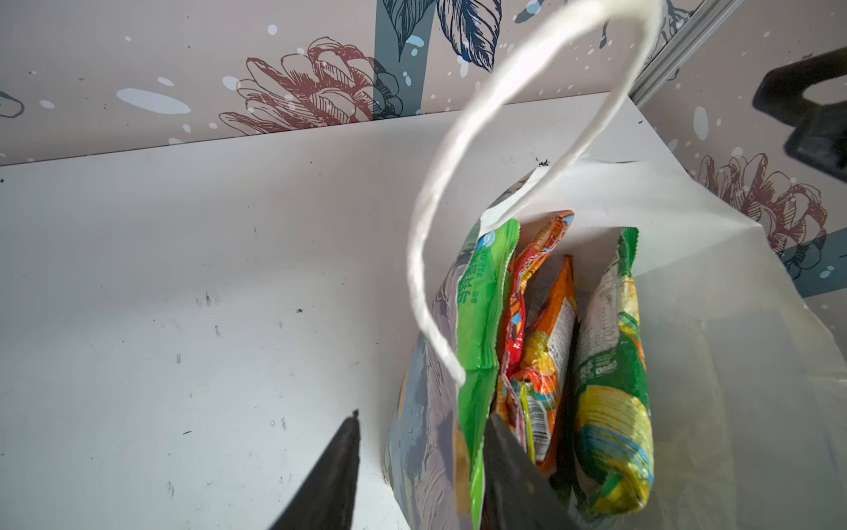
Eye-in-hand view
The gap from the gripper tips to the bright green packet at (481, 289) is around 4 in.
